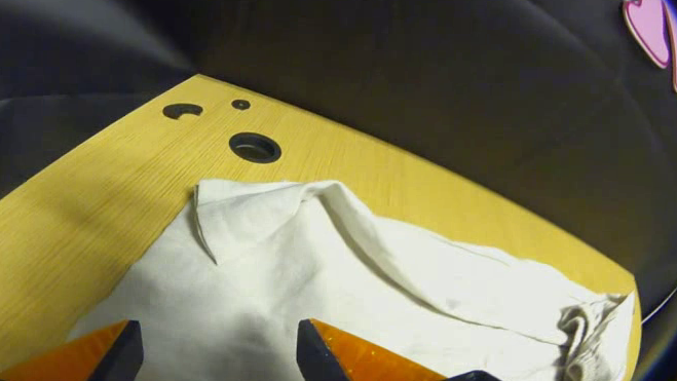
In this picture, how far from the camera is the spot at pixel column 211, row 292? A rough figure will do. Measured from the camera, the spot at pixel column 211, row 292 is 7 inches away.
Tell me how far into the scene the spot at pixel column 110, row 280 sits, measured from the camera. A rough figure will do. The z-distance from the camera to the spot at pixel column 110, row 280 is 6 inches.
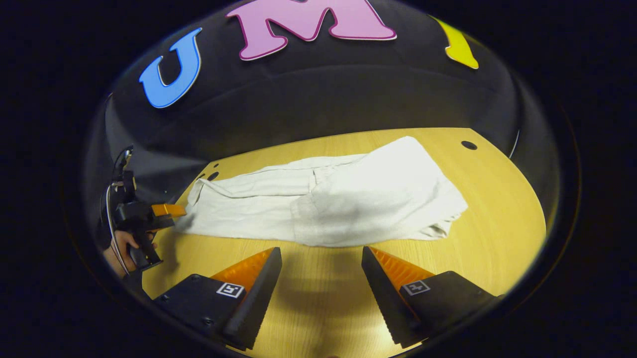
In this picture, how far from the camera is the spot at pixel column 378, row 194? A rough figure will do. Measured from the camera, the spot at pixel column 378, row 194 is 9 inches away.
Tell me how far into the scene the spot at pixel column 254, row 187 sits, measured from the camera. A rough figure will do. The z-distance from the camera to the spot at pixel column 254, row 187 is 14 inches.
